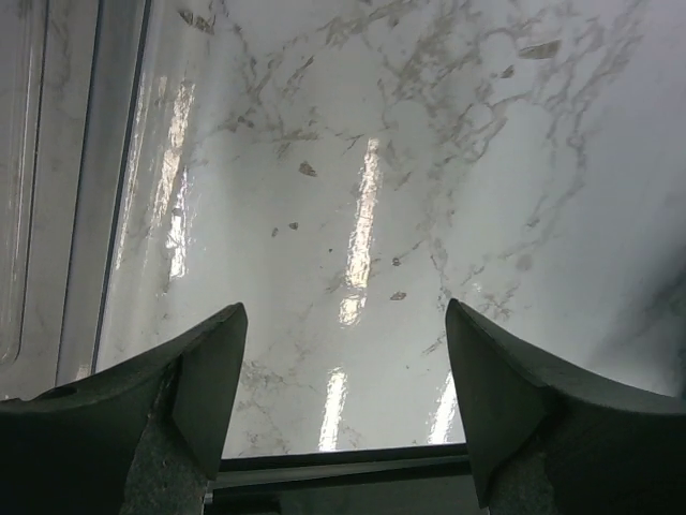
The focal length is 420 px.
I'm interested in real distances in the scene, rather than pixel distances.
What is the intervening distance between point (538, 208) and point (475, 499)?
0.909 feet

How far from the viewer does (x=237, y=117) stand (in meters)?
0.217

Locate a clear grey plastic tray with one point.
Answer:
(31, 161)

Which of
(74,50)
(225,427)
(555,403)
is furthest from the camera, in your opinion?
(74,50)

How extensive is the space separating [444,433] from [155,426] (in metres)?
0.311

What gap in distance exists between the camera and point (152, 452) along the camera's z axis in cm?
7.9

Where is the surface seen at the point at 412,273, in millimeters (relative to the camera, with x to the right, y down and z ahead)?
(41, 9, 277)

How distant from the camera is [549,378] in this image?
82mm

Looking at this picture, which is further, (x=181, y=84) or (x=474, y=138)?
(x=474, y=138)

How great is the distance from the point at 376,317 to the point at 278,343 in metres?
0.068

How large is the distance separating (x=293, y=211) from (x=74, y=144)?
0.373 feet

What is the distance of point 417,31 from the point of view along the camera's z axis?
21.9cm

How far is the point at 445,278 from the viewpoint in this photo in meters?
0.285

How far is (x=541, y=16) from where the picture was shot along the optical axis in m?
0.230

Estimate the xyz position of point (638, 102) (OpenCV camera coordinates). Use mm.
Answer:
(183, -99, 263)

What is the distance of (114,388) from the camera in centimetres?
7.6

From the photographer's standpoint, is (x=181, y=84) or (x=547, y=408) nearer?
(x=547, y=408)

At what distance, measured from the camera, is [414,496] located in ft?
1.197
